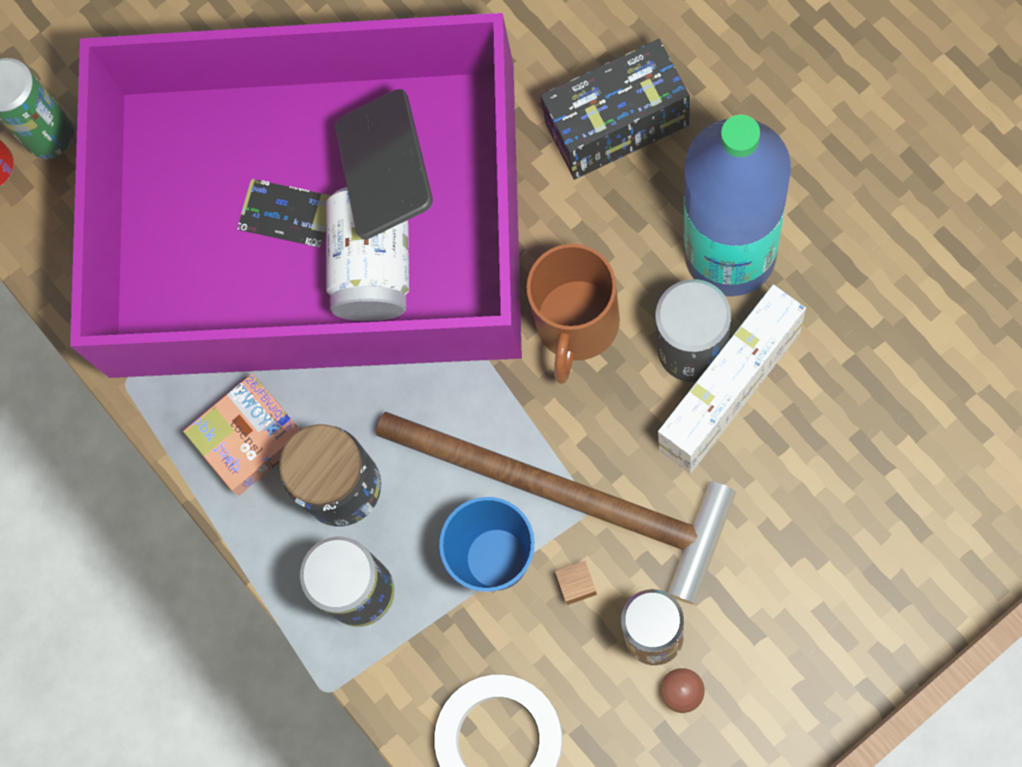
I'd like to know the distance between the can at (32, 112) and the box at (617, 108). 0.55 metres
Estimate the camera's range to pixel (223, 331). 1.69 metres
I'm wondering how far pixel (223, 666) is from pixel (30, 600). 0.28 metres
